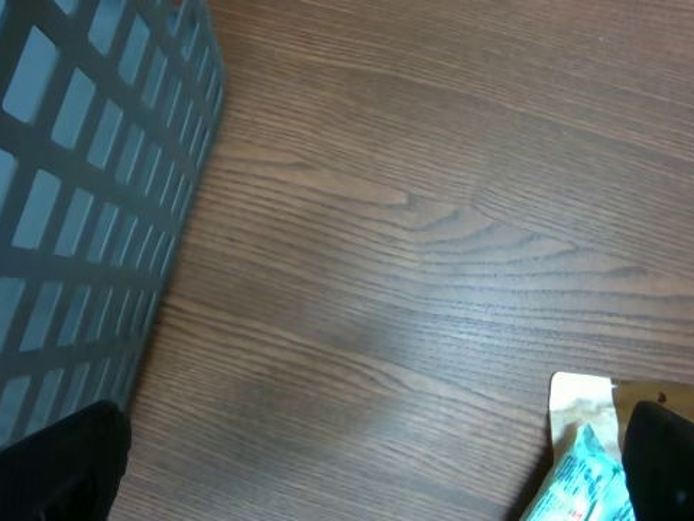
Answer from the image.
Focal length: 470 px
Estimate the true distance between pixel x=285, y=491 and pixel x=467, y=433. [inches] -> 5.3 inches
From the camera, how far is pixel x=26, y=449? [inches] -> 2.8 inches
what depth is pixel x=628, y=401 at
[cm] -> 32.6 centimeters
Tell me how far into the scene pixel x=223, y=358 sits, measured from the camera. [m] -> 0.340 meters
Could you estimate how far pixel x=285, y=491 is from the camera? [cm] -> 32.6 centimeters
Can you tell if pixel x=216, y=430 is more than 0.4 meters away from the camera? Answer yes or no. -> No
